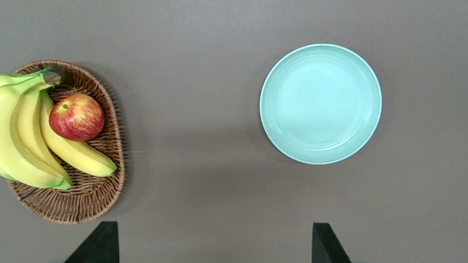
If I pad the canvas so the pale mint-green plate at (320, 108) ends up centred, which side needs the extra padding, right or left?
right
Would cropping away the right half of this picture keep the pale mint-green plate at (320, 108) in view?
no
